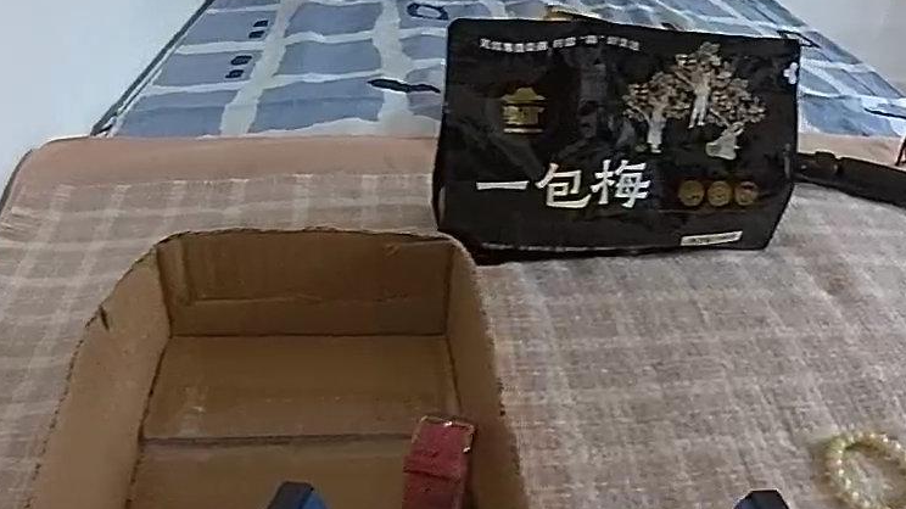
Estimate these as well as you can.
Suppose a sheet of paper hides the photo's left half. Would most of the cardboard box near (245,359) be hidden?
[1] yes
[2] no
[1] yes

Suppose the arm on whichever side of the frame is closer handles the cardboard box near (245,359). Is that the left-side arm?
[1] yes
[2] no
[1] yes

